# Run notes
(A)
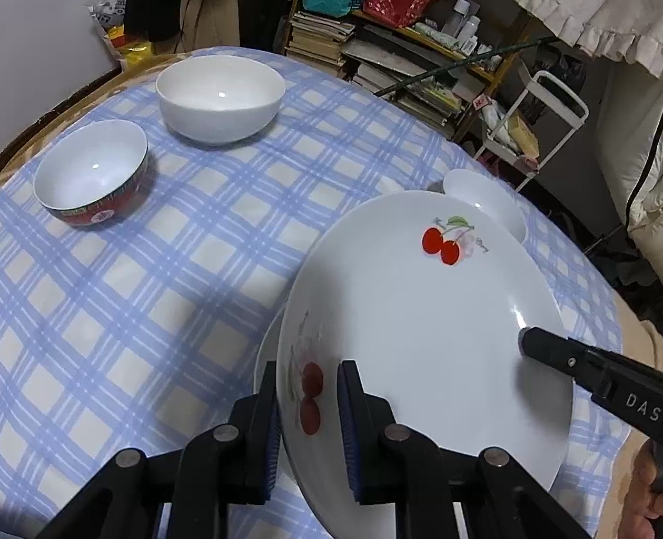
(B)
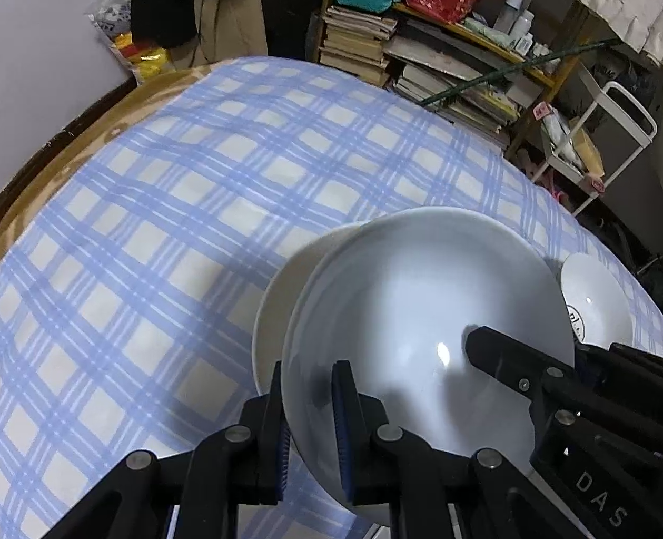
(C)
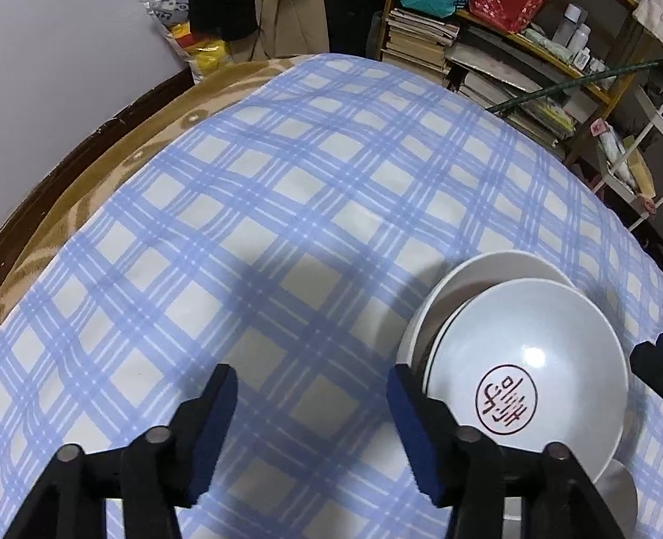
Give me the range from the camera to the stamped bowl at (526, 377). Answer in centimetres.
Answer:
About 16 centimetres.
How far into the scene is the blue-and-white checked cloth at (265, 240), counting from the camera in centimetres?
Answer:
About 21 centimetres.
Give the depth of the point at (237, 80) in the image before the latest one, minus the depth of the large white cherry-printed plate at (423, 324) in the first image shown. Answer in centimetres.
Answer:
17 centimetres.
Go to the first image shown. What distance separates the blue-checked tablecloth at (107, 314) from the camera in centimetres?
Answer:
About 21 centimetres.
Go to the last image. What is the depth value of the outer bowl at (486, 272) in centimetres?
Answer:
About 16 centimetres.
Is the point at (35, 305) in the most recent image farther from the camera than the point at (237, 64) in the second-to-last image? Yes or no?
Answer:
No.
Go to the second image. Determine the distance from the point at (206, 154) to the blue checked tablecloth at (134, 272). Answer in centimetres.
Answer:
About 12 centimetres.
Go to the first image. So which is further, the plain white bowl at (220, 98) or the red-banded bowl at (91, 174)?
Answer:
The plain white bowl.
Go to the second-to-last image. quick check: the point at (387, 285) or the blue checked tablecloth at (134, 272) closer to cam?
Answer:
The point at (387, 285).
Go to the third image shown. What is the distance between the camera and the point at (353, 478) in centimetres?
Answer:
About 15 centimetres.
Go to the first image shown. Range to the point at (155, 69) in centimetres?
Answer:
About 40 centimetres.
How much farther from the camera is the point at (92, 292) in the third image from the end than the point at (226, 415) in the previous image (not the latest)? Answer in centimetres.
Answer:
4 centimetres.
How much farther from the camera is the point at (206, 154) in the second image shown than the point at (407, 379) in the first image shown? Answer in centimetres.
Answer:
10 centimetres.
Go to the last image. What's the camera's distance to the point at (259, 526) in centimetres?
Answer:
About 14 centimetres.
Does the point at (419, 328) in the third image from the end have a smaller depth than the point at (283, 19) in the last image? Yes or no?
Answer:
Yes.
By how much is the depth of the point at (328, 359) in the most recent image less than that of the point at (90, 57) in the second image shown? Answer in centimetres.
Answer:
45 centimetres.
